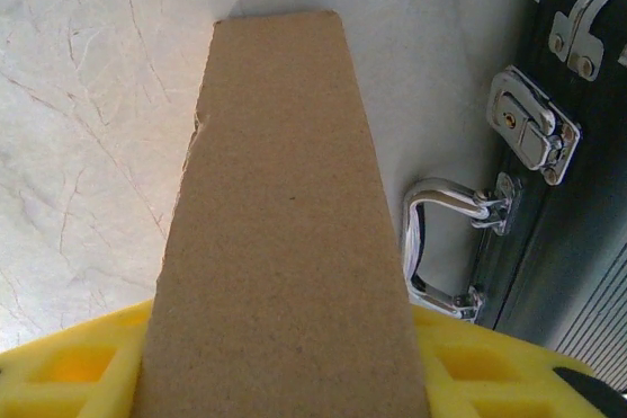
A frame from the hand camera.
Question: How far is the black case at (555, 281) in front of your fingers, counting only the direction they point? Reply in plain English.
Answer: In the gripper's forward direction, the gap from the tips to the black case measures 6.6 cm.

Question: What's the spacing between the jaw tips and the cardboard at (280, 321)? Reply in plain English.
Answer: From the fingertips, the distance to the cardboard comes to 3.0 cm.

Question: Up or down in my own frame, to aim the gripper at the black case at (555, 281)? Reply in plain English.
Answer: For pointing at the black case at (555, 281), the required vertical shift in gripper coordinates is down.

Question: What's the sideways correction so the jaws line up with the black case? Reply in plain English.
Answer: Measured sideways from the fingers, the position of the black case is 11.3 cm right.

